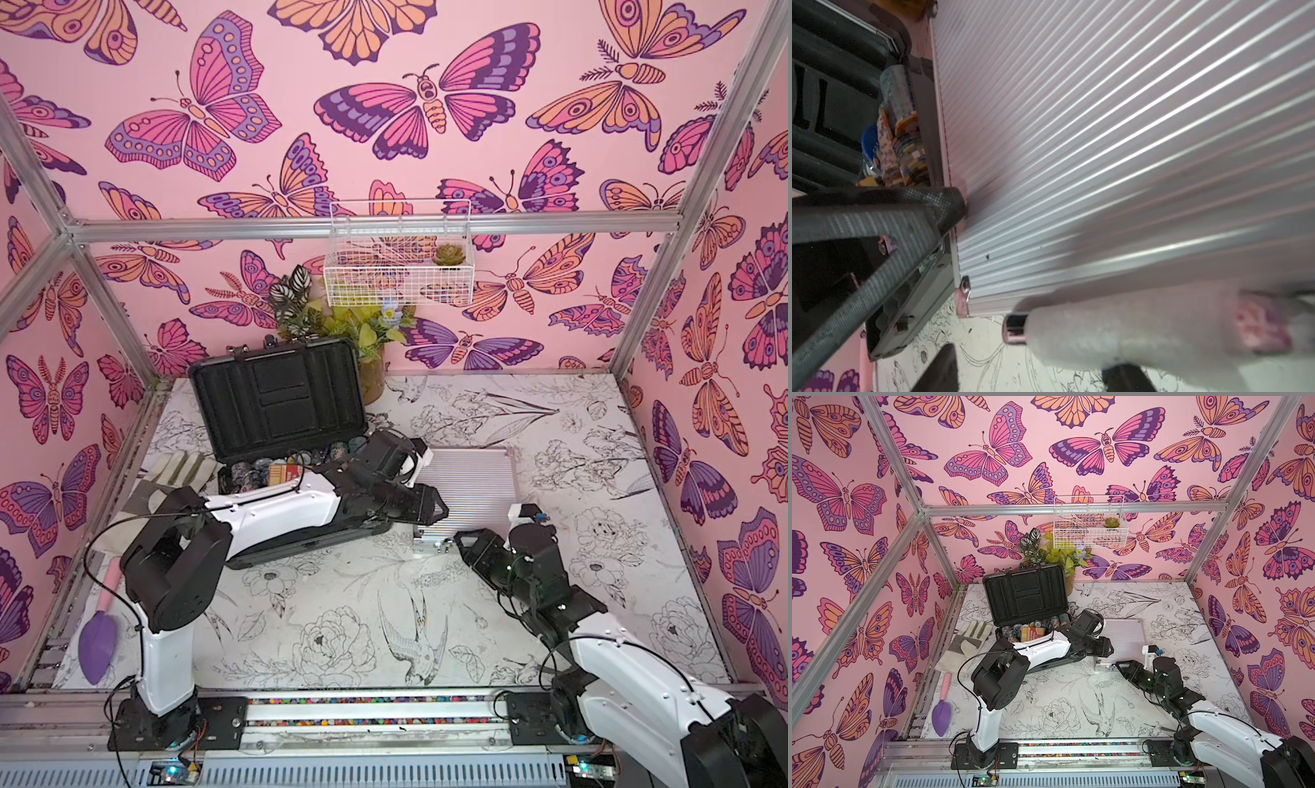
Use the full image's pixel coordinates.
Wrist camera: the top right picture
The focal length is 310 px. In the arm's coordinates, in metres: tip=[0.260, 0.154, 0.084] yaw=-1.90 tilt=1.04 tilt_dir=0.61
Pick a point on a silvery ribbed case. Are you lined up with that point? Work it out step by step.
Silvery ribbed case: at (1196, 106)
Going straight down, the gripper lands at: (1067, 350)
Gap right in the image ≈ 0.044 m
Gap up in the image ≈ 0.066 m
Image right, in the arm's axes = (cos(yaw), sin(yaw)) = (cos(-1.90), sin(-1.90)) = (-0.323, -0.946)
Image up, in the arm's axes = (-sin(yaw), cos(yaw)) = (0.946, -0.323)
Move = gap right × image right + gap up × image up = 0.044 × (-0.323, -0.946) + 0.066 × (0.946, -0.323) = (0.048, -0.063) m
New position = tip + move = (0.260, 0.154) + (0.048, -0.063) = (0.308, 0.091) m
Length of the move = √(0.048² + (-0.063)²) = 0.079 m
Lined up (within 0.02 m)? 0.079 ≥ 0.02, so no
